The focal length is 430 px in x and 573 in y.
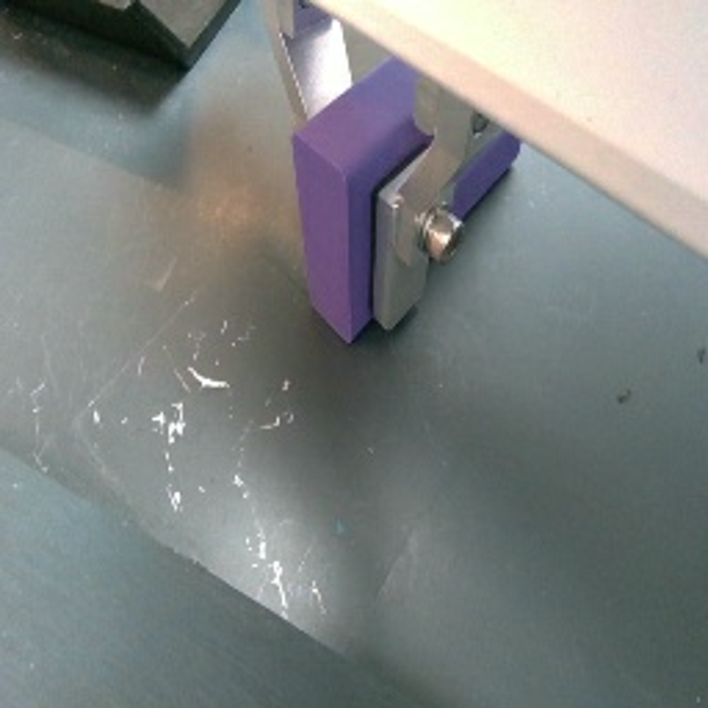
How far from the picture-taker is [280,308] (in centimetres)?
15.1

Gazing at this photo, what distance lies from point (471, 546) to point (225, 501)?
0.071 m

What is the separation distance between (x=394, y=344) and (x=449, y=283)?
0.029 meters

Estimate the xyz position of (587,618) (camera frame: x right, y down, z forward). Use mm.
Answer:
(65, 53, 115)

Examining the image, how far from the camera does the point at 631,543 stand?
0.123 meters

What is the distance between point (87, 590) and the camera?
93 mm

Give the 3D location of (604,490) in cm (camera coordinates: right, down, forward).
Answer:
(7.8, 3.1, 12.8)

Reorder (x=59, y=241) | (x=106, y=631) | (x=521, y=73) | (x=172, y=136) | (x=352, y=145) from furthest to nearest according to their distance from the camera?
(x=172, y=136), (x=59, y=241), (x=352, y=145), (x=106, y=631), (x=521, y=73)

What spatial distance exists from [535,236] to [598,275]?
0.083 feet

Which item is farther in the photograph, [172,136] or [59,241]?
[172,136]

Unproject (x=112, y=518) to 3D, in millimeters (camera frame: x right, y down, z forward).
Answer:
(-61, 32, 111)

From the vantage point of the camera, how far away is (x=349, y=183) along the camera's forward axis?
113 mm

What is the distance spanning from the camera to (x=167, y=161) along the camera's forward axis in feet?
0.582

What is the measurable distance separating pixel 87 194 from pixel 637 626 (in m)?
0.214

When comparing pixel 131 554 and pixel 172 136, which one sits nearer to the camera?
pixel 131 554

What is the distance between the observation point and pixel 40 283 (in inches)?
5.99

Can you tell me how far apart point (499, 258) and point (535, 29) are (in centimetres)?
10.3

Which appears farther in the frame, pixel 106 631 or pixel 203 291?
pixel 203 291

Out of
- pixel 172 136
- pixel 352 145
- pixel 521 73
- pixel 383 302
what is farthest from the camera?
pixel 172 136

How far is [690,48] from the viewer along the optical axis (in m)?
0.055

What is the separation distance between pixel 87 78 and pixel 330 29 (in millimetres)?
135

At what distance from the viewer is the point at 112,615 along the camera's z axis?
0.299ft

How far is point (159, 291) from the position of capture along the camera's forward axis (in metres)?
0.152
